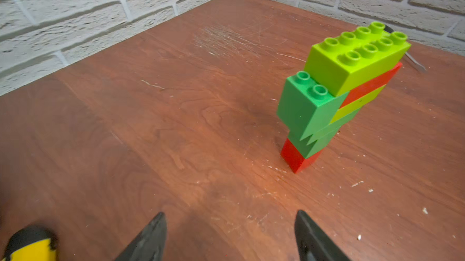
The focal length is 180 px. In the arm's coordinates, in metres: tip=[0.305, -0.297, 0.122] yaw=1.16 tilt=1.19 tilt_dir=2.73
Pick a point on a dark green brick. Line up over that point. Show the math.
Dark green brick: pixel (305, 102)
Spot straight below the gripper: (234, 247)
Offset right in the image ≈ 0.052 m
Offset up in the image ≈ 0.065 m
Image right, in the arm's axes = (cos(yaw), sin(yaw)) = (cos(1.16), sin(1.16)) = (0.399, 0.917)
Image up, in the arm's axes = (-sin(yaw), cos(yaw)) = (-0.917, 0.399)
Move = offset right * image right + offset up * image up = 0.052 * (0.399, 0.917) + 0.065 * (-0.917, 0.399) = (-0.039, 0.074) m
Goal = tip + move = (0.305, -0.297) + (-0.039, 0.074) = (0.266, -0.223) m
Distance to move = sqrt((-0.039)^2 + 0.074^2) = 0.084 m
Lined up before the move (within 0.02 m)? 0.084 >= 0.02, so no
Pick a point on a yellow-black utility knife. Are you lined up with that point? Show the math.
Yellow-black utility knife: pixel (28, 246)
Spot straight below the gripper: (234, 247)
Offset right in the image ≈ -0.192 m
Offset up in the image ≈ -0.001 m
Image right, in the arm's axes = (cos(yaw), sin(yaw)) = (cos(1.16), sin(1.16)) = (0.399, 0.917)
Image up, in the arm's axes = (-sin(yaw), cos(yaw)) = (-0.917, 0.399)
Move = offset right * image right + offset up * image up = -0.192 * (0.399, 0.917) + (-0.001) * (-0.917, 0.399) = (-0.076, -0.176) m
Goal = tip + move = (0.305, -0.297) + (-0.076, -0.176) = (0.229, -0.473) m
Distance to move = sqrt((-0.076)^2 + (-0.176)^2) = 0.192 m
Lined up (within 0.02 m)? 0.192 >= 0.02, so no
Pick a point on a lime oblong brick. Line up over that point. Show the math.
Lime oblong brick: pixel (356, 55)
Spot straight below the gripper: (234, 247)
Offset right in the image ≈ 0.080 m
Offset up in the image ≈ 0.075 m
Image right, in the arm's axes = (cos(yaw), sin(yaw)) = (cos(1.16), sin(1.16)) = (0.399, 0.917)
Image up, in the arm's axes = (-sin(yaw), cos(yaw)) = (-0.917, 0.399)
Move = offset right * image right + offset up * image up = 0.080 * (0.399, 0.917) + 0.075 * (-0.917, 0.399) = (-0.037, 0.103) m
Goal = tip + move = (0.305, -0.297) + (-0.037, 0.103) = (0.268, -0.194) m
Distance to move = sqrt((-0.037)^2 + 0.103^2) = 0.109 m
Lined up before the move (within 0.02 m)? 0.109 >= 0.02, so no
